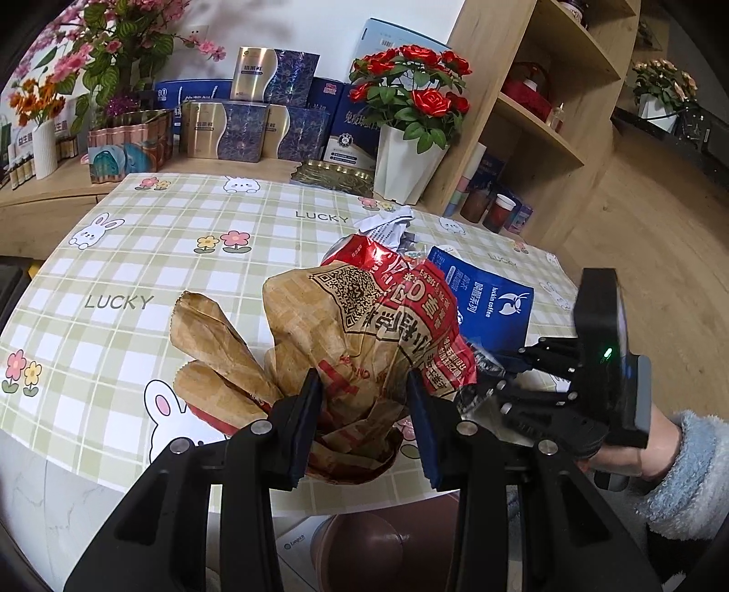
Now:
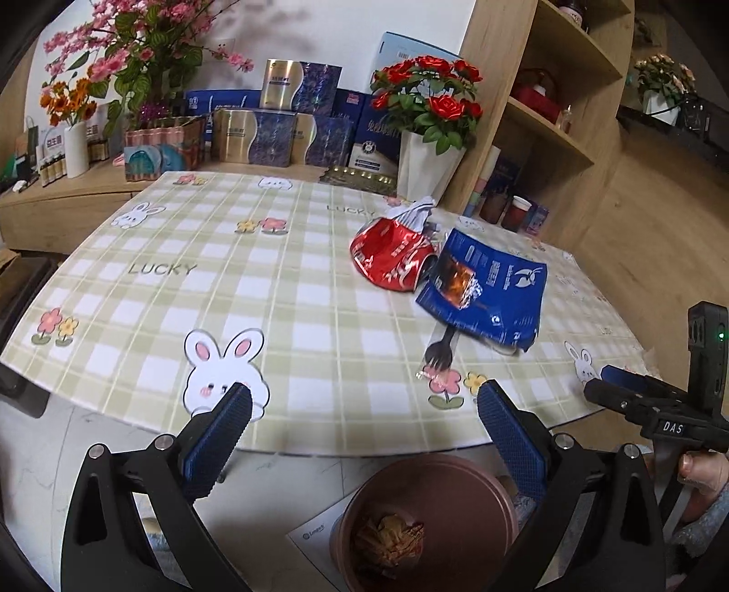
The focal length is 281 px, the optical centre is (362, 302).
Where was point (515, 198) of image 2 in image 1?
[499, 197]
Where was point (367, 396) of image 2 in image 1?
hidden
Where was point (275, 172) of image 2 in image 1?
[245, 169]
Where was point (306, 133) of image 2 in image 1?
[278, 125]
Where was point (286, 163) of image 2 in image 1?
[257, 157]
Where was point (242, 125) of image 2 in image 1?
[211, 119]
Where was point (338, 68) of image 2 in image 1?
[315, 56]
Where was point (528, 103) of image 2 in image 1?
[518, 98]
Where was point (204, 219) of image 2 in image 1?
[163, 235]
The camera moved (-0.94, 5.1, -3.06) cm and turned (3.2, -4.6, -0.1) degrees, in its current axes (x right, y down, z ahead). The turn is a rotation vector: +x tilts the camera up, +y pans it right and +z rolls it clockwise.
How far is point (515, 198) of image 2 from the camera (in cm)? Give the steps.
Match in image 1: (499, 197)
Lens distortion: too large to triangulate
Estimated depth ≈ 74.7 cm
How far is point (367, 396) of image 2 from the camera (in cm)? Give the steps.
Match in image 1: hidden, so can't triangulate
Estimated depth ≈ 22.3 cm
